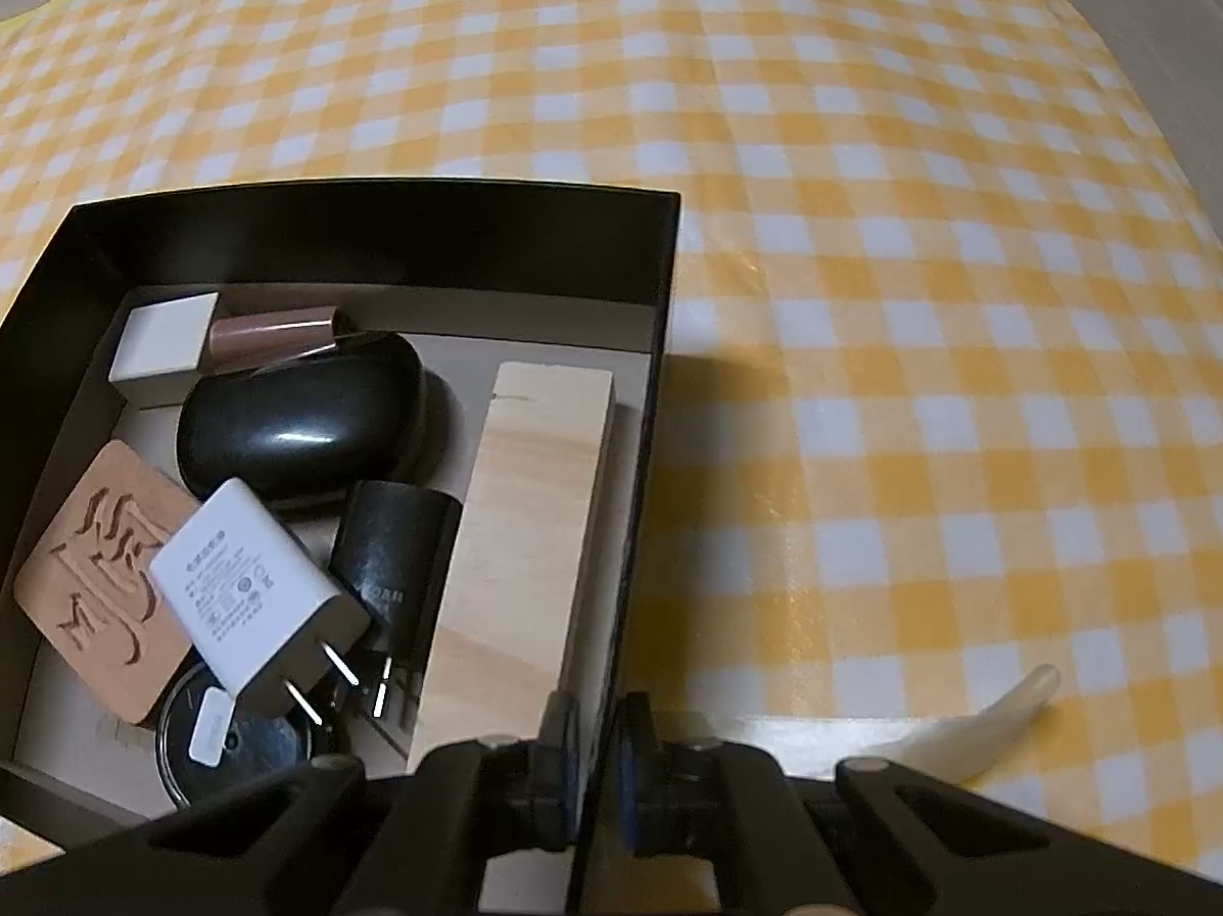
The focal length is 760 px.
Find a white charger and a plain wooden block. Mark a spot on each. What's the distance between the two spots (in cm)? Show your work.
White charger: at (267, 621), depth ~ 15.3 cm
Plain wooden block: at (499, 658), depth ~ 17.6 cm
Difference in the image plane ~ 5.0 cm
Depth difference = 17.6 - 15.3 = 2.3 cm
Straight-line distance = sqrt(difference in the image plane**2 + depth difference**2) = sqrt(5.0**2 + 2.3**2) = 5.5 cm
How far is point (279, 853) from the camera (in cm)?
6.9
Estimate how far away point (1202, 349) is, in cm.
22.3
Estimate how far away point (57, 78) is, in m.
0.326
